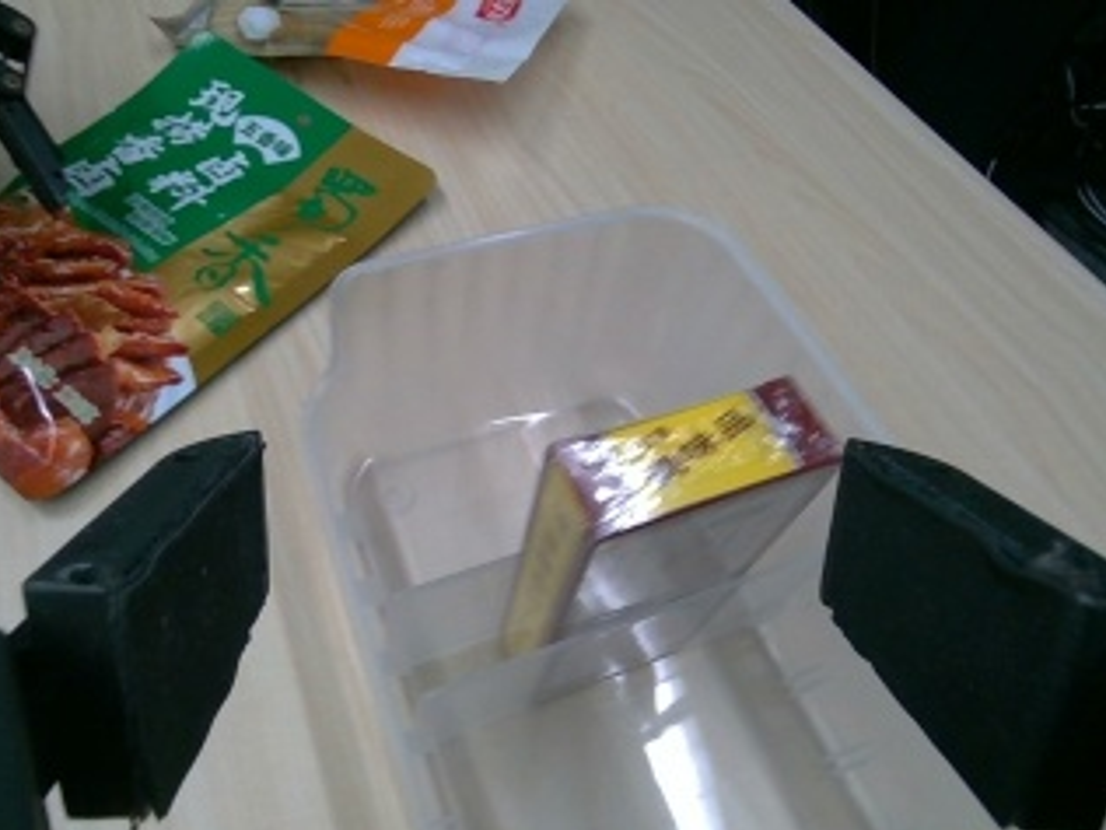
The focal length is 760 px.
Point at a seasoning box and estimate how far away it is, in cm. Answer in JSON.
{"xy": [670, 495], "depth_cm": 14.9}
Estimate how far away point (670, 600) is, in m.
0.199
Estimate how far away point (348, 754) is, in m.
0.236
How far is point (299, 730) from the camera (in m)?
0.238
